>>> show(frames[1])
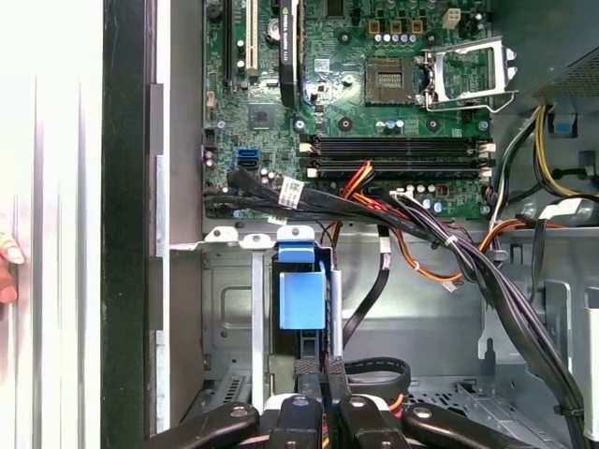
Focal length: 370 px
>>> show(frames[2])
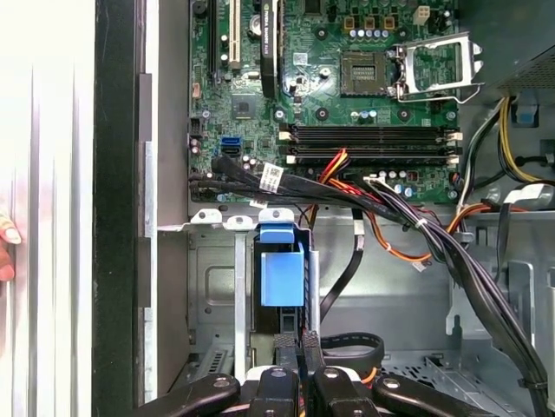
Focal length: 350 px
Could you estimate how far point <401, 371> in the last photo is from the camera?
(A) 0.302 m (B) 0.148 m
A
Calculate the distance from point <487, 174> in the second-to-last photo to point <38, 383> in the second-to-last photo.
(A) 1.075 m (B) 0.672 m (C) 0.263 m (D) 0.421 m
D
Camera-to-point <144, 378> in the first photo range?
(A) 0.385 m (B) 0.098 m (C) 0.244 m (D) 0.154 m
D
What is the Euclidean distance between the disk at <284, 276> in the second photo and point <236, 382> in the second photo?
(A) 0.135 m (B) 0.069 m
B
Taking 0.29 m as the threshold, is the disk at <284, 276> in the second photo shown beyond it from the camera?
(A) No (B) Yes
A
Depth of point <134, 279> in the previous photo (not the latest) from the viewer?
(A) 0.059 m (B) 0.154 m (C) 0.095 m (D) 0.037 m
B
